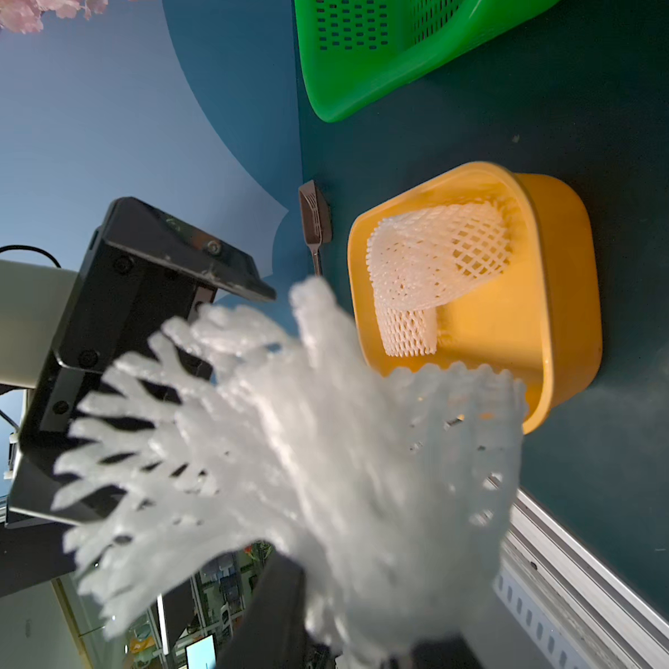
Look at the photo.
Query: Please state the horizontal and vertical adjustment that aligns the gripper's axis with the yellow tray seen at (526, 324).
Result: 14.4 centimetres to the right, 4.7 centimetres down
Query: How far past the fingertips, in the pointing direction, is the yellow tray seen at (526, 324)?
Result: Roughly 19.3 centimetres
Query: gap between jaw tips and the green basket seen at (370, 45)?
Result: Roughly 39.0 centimetres
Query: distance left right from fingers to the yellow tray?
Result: 14.4 centimetres to the right
